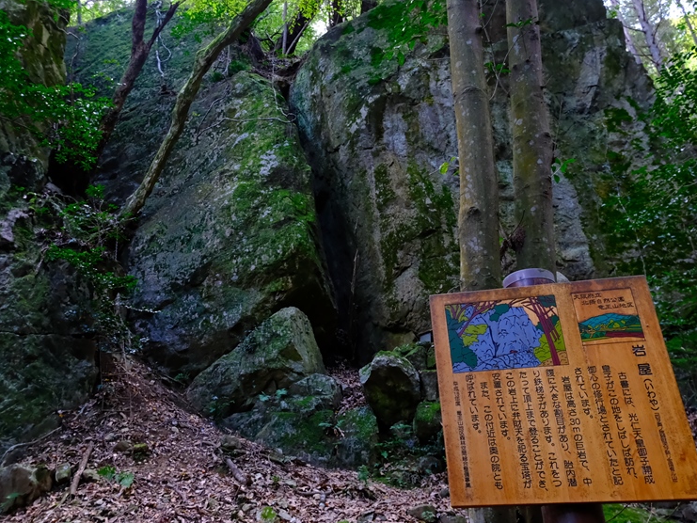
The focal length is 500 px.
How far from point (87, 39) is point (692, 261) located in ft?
49.6

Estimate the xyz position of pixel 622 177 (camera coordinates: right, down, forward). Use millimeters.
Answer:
(4559, -1423, 8908)

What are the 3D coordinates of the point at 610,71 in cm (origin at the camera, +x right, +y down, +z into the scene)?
(477, -349, 967)

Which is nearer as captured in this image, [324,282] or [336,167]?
[324,282]

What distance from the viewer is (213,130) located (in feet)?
35.2

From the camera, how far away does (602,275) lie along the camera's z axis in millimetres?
8278

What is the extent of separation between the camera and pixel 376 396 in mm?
6639

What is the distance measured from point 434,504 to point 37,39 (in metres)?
9.67

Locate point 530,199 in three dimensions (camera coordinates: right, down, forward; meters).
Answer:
(1.27, -0.44, 3.66)

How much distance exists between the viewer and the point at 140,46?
33.0 feet

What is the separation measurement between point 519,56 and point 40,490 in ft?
18.3

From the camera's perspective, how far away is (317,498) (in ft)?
16.4

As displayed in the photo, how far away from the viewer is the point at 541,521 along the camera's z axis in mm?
3019

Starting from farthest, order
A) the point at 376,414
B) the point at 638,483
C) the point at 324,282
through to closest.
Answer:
the point at 324,282
the point at 376,414
the point at 638,483

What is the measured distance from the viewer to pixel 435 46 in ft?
33.3

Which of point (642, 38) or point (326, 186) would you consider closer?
point (326, 186)

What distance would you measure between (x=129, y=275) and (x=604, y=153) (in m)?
8.50

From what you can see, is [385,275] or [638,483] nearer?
[638,483]

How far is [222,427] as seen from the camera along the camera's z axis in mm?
6836

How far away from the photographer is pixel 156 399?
6.82 meters

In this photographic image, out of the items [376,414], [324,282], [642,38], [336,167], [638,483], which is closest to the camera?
[638,483]

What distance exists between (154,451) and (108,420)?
797mm

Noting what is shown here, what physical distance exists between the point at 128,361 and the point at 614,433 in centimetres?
672
